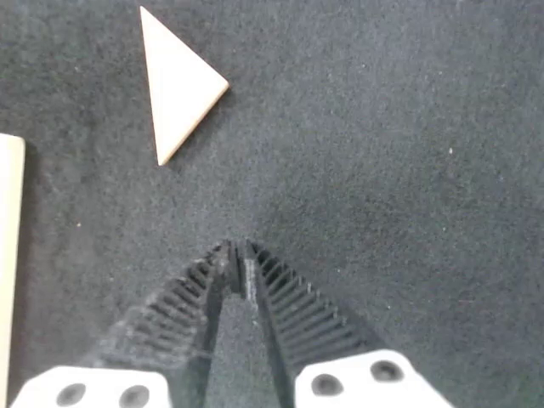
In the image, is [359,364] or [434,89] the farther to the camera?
[434,89]

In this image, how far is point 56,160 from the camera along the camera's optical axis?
131 millimetres

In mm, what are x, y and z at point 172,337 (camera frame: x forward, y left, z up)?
(86, 21, -31)

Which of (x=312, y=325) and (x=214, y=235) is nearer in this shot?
(x=312, y=325)

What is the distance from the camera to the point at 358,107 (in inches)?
5.18

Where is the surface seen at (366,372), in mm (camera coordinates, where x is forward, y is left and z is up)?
(77, -20, -35)

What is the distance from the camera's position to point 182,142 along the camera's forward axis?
0.427 ft

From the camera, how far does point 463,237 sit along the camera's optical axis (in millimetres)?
140

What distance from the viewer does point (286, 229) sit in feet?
0.45

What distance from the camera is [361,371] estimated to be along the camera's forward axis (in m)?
0.08

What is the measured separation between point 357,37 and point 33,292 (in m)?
0.14

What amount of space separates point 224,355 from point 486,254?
0.337ft

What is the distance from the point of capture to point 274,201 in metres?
0.14

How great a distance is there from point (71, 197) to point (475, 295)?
14.9 cm

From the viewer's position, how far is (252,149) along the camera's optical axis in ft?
0.43

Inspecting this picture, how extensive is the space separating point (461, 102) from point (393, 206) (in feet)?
0.14

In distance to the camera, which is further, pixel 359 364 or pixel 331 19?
pixel 331 19

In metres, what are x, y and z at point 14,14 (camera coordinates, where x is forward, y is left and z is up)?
(0.123, 0.081, 0.059)

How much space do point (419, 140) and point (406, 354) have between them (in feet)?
0.26

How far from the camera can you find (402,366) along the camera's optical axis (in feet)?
0.26

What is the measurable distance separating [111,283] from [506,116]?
15.0 centimetres
